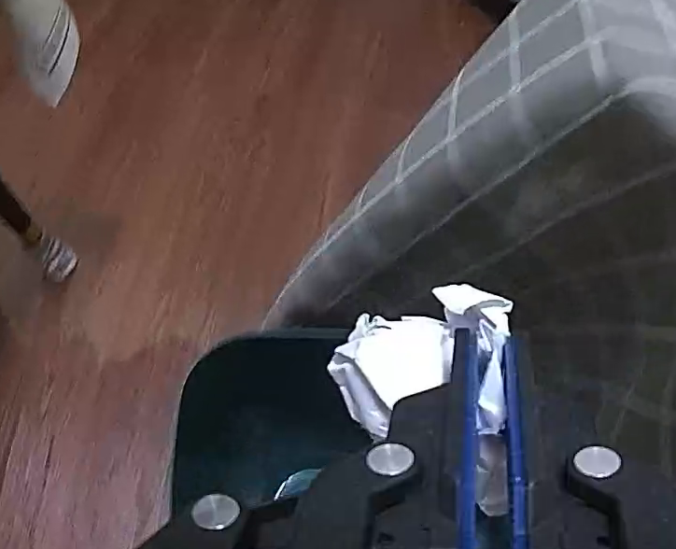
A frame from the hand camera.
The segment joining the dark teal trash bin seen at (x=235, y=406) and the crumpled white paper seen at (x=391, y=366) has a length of 325 mm.
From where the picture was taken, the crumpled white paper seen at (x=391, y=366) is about 131 mm away.
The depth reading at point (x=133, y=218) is 791 mm.
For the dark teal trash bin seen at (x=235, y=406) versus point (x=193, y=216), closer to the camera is the dark teal trash bin seen at (x=235, y=406).
